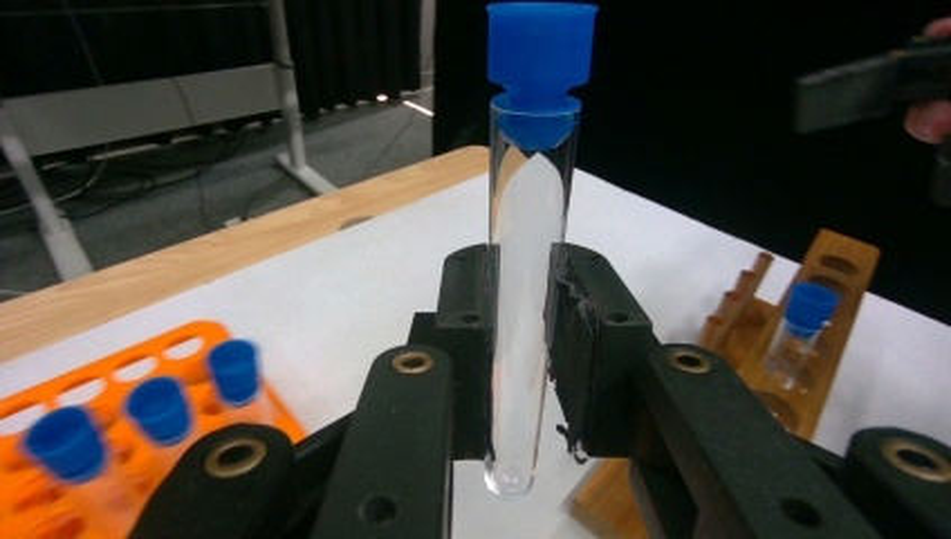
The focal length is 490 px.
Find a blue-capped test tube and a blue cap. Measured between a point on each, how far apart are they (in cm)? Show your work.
Blue-capped test tube: pixel (539, 30), depth: about 5.9 cm
Blue cap: pixel (63, 441), depth: about 13.4 cm
Difference in the image plane: about 14.3 cm
Depth difference = 13.4 - 5.9 = 7.5 cm
Distance = sqrt(difference in the image plane^2 + depth difference^2) = sqrt(14.3^2 + 7.5^2) = 16.1 cm
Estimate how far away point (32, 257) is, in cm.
133.0
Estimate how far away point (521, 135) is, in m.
0.065
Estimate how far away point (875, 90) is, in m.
0.224
